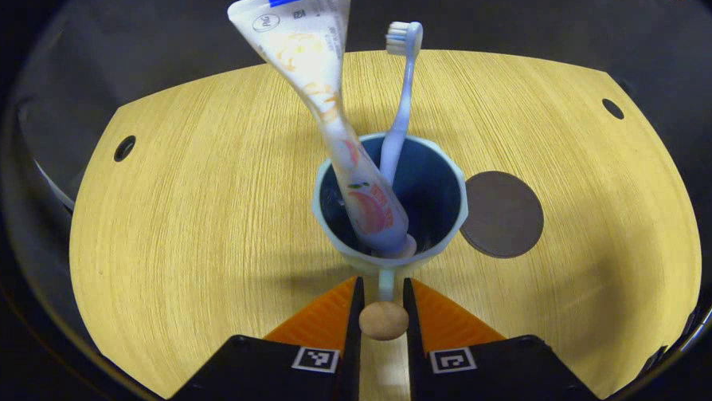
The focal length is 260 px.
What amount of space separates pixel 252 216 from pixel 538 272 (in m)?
0.303

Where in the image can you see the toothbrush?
(393,148)

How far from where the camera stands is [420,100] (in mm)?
300

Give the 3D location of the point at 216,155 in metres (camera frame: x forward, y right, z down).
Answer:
(0.290, -0.183, -0.060)

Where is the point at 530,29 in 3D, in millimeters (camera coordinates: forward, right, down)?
(239, 269, -297)

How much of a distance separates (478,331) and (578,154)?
1.106ft

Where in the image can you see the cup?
[437,199]

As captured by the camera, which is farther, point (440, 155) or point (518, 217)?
point (518, 217)

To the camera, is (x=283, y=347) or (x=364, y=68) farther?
(x=364, y=68)

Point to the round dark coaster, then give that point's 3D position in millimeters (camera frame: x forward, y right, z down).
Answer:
[502, 214], at (229, 149, 19)

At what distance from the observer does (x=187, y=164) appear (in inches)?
11.29

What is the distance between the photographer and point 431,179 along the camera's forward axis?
15.5cm

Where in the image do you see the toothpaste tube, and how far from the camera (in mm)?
[320,96], 84 mm

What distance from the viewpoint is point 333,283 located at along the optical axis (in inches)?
8.79

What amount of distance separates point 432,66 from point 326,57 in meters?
0.325

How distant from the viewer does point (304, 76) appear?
0.266 ft

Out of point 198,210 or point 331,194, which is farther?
point 198,210

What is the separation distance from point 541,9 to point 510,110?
0.202 meters

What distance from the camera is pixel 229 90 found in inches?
13.28

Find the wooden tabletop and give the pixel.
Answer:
[193, 199]

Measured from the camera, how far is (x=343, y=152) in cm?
9.6

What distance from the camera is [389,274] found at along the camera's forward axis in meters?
0.132
